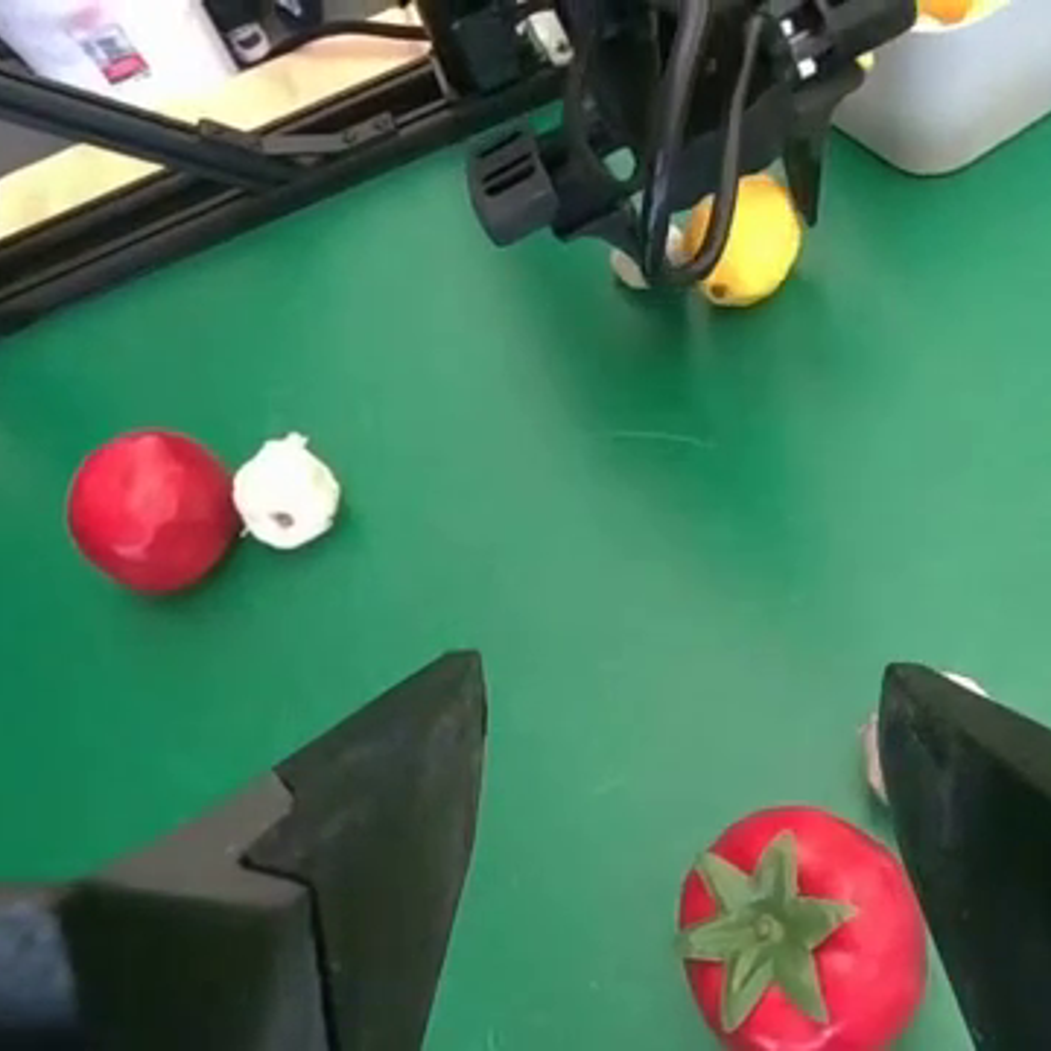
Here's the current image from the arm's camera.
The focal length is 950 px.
Between the garlic bulb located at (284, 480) and the red fruit located at (153, 524), which is tinier in actual size? The garlic bulb
The red fruit located at (153, 524) is where the lemon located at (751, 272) has to end up. Which way does it move, left or right? Left
On the screen, to get to the lemon, which vertical direction does the red fruit located at (153, 524) need to take? Up
